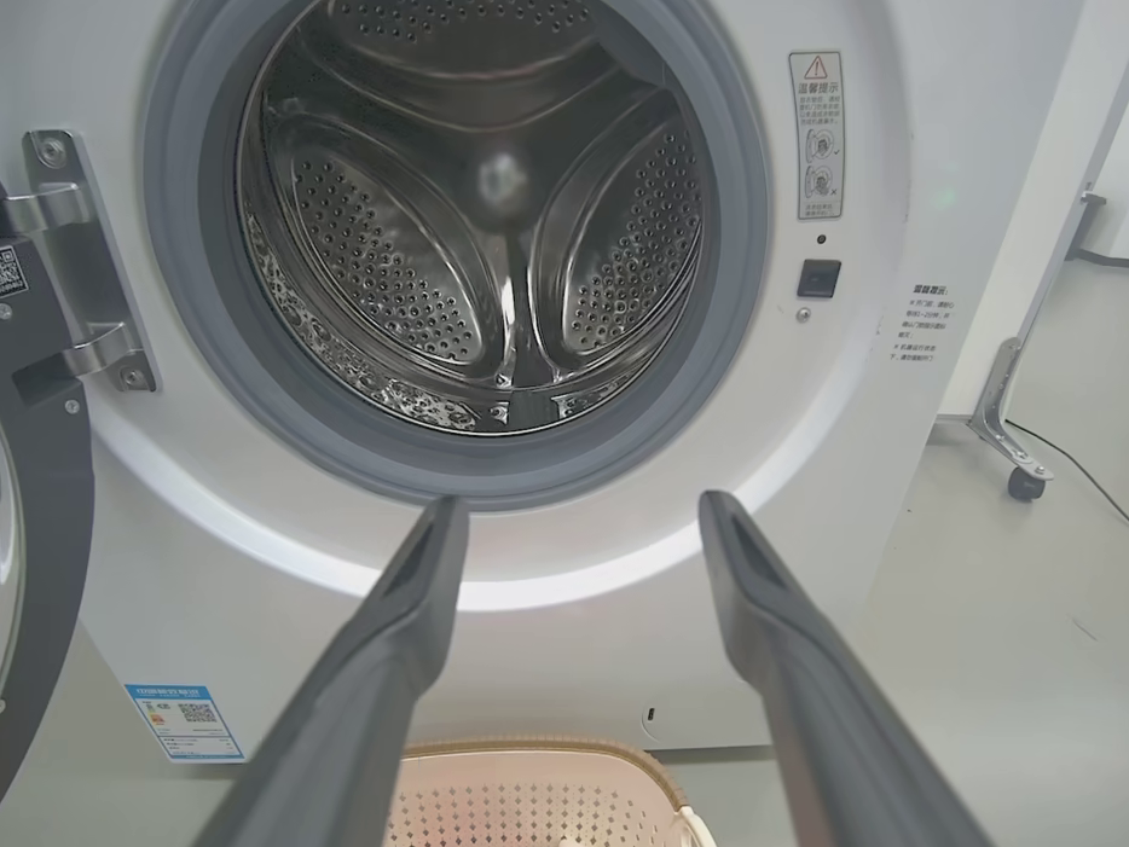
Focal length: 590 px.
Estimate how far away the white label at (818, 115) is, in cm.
26.5
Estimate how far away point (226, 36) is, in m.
0.262
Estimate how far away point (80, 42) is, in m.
0.243
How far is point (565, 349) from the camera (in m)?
0.373
